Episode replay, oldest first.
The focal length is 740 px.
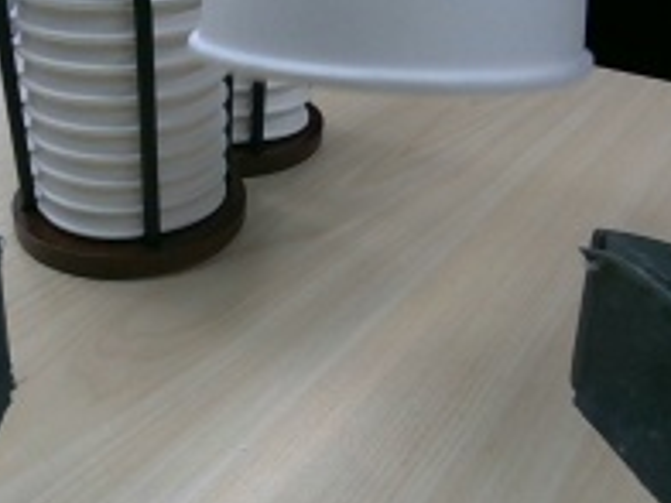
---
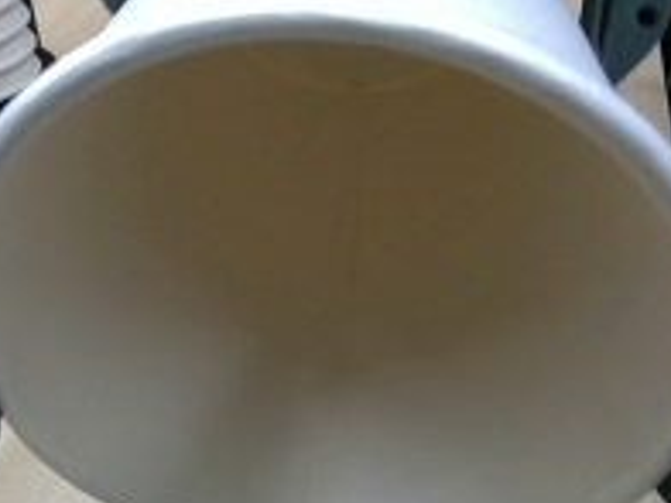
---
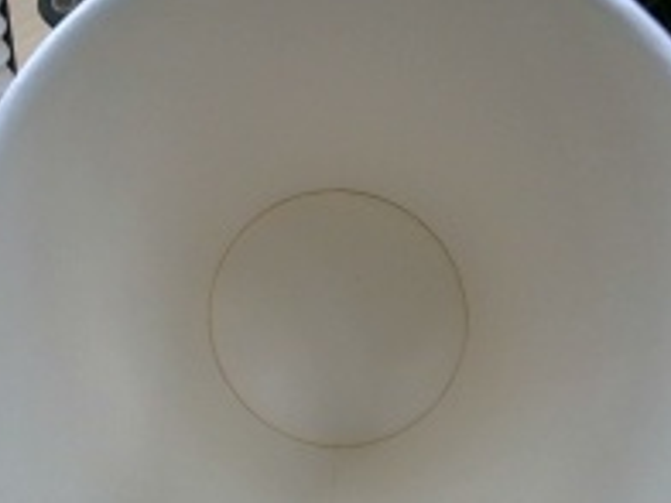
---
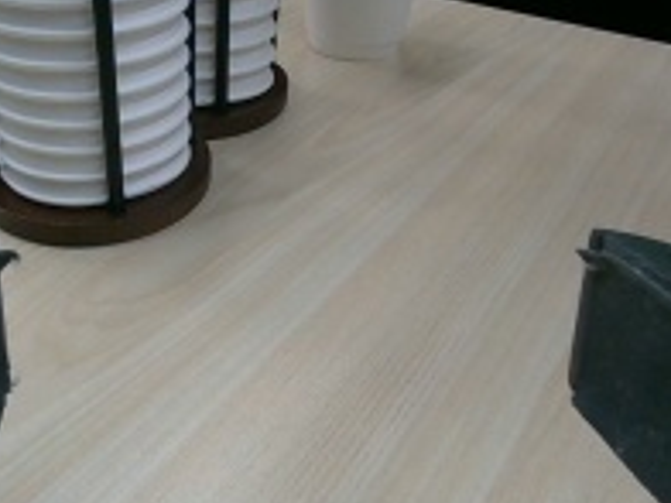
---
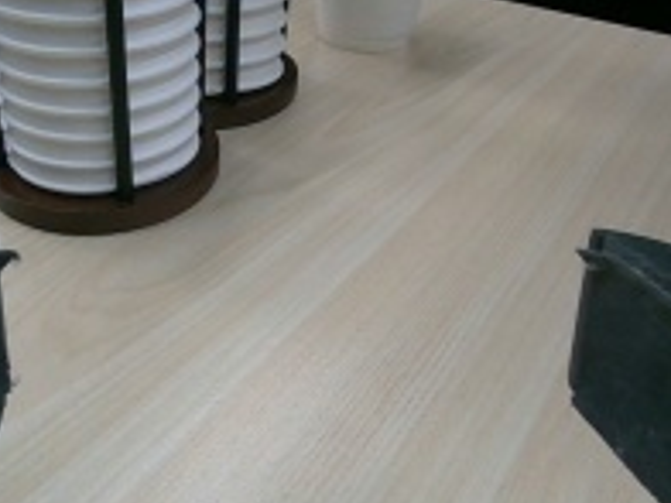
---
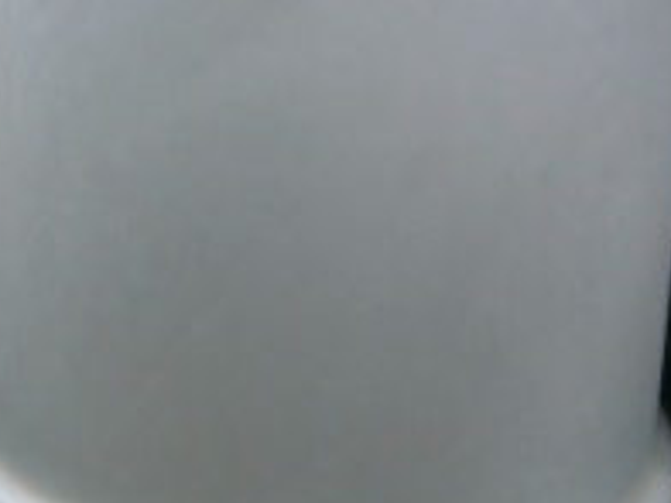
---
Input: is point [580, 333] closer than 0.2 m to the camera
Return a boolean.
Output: true
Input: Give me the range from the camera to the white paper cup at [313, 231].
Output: about 0.06 m
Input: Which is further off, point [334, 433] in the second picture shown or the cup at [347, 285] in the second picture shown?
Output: the cup at [347, 285] in the second picture shown
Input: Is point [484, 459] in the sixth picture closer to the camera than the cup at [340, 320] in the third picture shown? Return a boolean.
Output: true
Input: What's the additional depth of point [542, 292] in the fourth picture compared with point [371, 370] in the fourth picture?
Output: about 0.04 m
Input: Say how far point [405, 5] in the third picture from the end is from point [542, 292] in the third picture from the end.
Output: about 0.23 m
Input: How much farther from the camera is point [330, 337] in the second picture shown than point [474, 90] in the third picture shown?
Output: 0.02 m
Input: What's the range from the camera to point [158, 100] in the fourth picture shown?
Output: about 0.28 m
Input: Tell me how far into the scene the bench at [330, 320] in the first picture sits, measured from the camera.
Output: about 0.28 m
